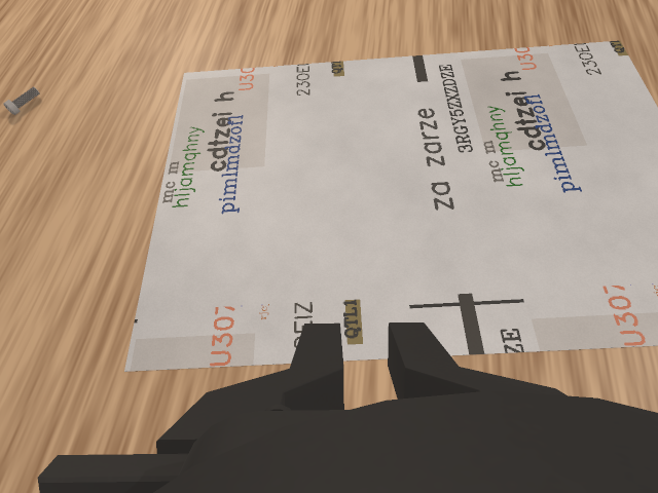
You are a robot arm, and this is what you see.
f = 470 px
From where the picture was taken, the spot at pixel (362, 264) is about 23.9 cm away.
Looking at the spot at pixel (187, 237) and the bolt at (21, 101), what sits nearer the lens is the spot at pixel (187, 237).
The z-distance from the camera to the spot at pixel (546, 23) is 33.1 cm.
Depth-wise, the spot at pixel (3, 105) exceeds the spot at pixel (159, 340) by 9.8 cm.
Straight-line distance, the bolt at (21, 101) to the spot at pixel (546, 23): 36.4 cm.
The spot at pixel (136, 34) appears at a camera distance of 35.5 cm.
A string stretched from the spot at pixel (362, 264) to the spot at pixel (159, 340) would measure 10.5 cm.
From the viewpoint of this photo, the spot at pixel (404, 220) is 25.2 cm away.
